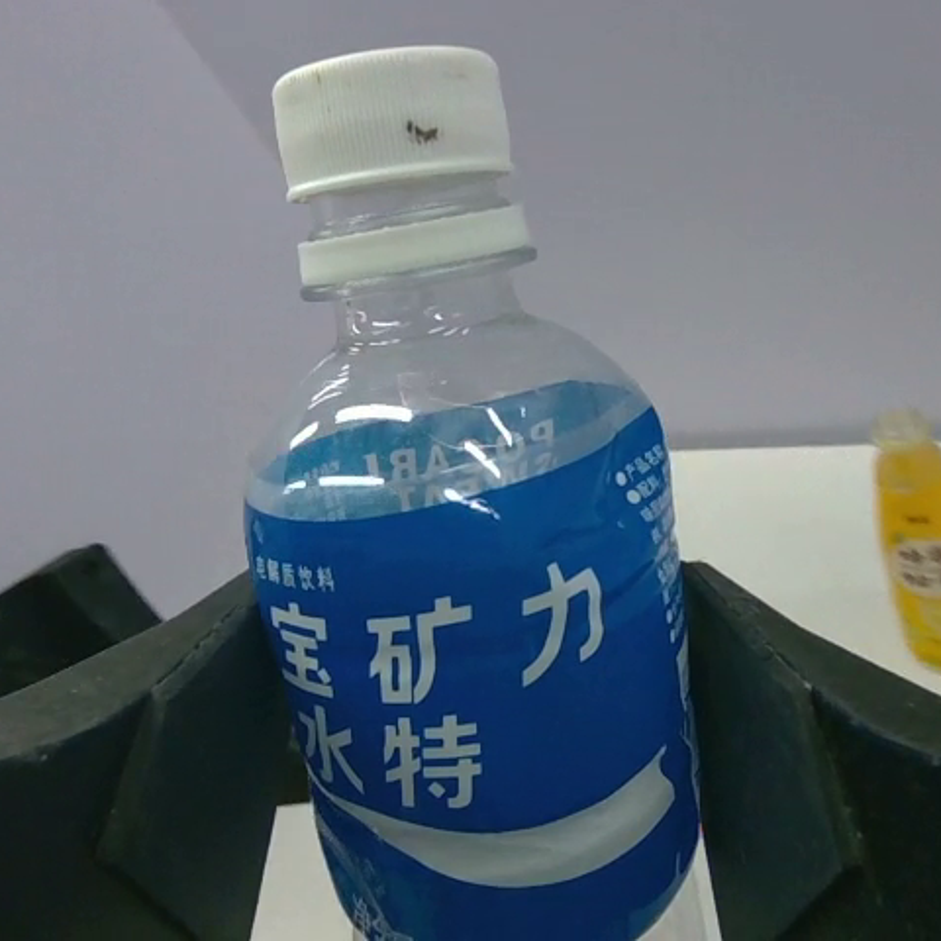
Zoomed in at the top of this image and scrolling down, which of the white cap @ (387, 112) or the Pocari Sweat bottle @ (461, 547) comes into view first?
The white cap.
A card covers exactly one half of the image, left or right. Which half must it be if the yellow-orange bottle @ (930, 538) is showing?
Left.
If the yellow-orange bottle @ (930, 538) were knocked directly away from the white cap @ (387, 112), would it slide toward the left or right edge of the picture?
Right.
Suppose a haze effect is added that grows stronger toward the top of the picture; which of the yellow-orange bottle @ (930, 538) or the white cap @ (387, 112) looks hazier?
The white cap.
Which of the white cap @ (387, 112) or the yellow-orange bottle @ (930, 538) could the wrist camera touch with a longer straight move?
The yellow-orange bottle.
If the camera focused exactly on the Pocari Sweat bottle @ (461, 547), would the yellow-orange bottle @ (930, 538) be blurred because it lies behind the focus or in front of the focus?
Behind the focus.
